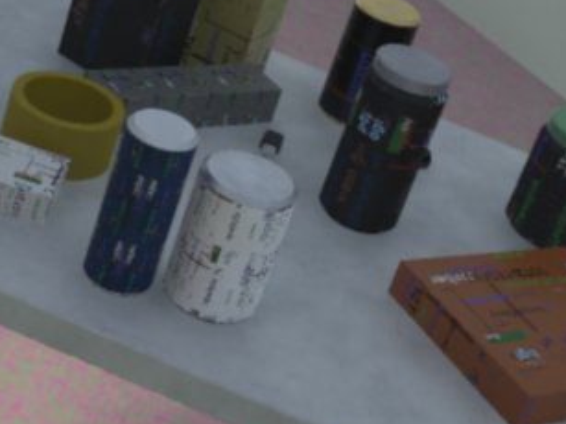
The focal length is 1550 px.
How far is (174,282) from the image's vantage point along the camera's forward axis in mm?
1145

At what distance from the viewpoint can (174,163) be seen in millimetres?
1083

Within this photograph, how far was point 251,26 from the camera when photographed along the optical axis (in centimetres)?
145.1

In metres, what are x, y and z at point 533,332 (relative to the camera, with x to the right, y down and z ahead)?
(0.195, 0.094, 1.215)

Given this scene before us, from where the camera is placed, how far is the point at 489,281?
1.262 metres

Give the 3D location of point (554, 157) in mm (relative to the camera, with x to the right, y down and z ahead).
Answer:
(240, -48, 1372)

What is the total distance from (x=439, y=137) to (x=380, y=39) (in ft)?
0.480

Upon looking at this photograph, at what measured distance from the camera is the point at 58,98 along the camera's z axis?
1.308 m

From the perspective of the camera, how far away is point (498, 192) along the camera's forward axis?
1.481 metres

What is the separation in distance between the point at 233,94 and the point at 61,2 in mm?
244

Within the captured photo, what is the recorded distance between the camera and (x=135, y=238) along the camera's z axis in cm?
111.1

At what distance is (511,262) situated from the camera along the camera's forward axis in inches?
51.20

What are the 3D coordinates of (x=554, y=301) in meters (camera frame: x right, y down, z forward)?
(0.220, 0.072, 1.267)

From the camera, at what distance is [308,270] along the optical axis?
1.254 m
